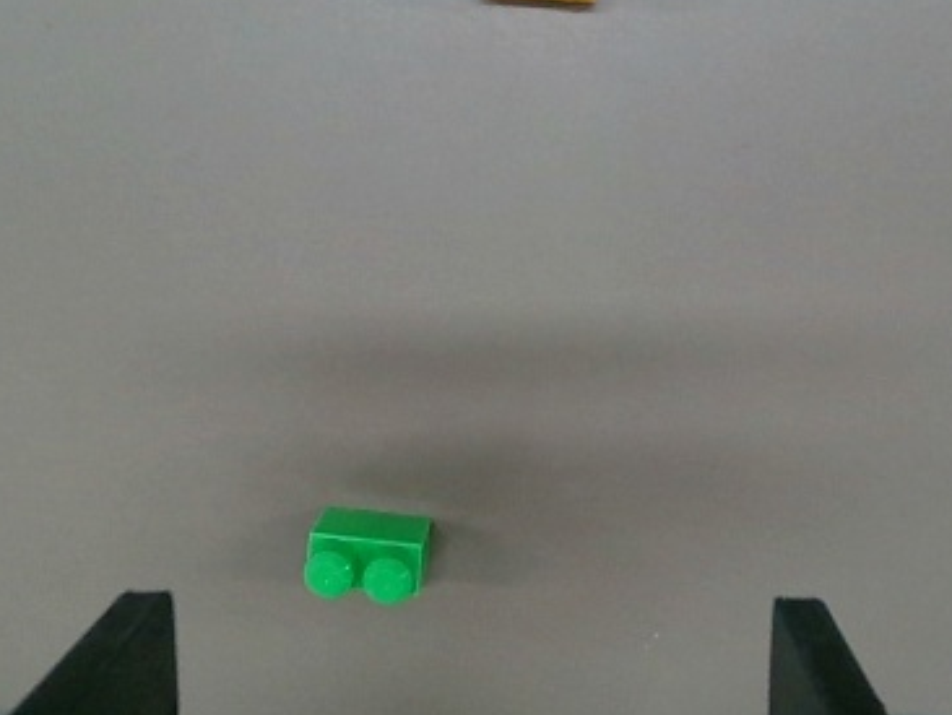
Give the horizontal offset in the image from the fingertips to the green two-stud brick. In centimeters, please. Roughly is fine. 8 centimetres left
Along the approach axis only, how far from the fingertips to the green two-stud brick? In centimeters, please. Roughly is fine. 37 centimetres
